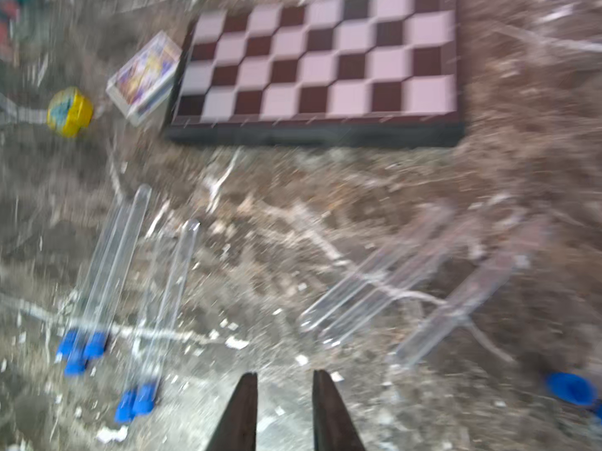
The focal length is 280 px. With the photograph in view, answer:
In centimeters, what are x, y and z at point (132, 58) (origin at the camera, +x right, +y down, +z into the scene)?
(-20.8, -19.0, 32.8)

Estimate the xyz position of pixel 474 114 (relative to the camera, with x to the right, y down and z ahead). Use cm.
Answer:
(15.4, -9.3, 26.4)

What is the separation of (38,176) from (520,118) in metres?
0.523

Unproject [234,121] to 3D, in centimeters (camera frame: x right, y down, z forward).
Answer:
(-6.5, -9.3, 26.7)

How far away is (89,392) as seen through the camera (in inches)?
9.69

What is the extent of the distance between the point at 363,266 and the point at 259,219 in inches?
4.04

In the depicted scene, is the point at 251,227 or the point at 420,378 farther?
the point at 251,227

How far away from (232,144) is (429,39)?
0.202 meters

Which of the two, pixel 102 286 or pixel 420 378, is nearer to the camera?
pixel 420 378

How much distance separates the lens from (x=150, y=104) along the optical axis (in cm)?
31.8

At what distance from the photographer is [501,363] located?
0.692 ft

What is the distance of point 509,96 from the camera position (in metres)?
0.263

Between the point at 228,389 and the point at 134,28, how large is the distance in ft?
1.442

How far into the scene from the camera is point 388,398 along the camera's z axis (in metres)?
0.214

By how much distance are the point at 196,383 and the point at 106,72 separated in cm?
38.1

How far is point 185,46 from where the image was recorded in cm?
30.5

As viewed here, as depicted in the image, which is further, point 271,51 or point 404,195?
point 271,51

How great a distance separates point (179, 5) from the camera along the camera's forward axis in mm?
367

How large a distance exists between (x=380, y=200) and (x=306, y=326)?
0.398ft

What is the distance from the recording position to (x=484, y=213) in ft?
0.787

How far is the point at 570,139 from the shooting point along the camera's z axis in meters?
0.246
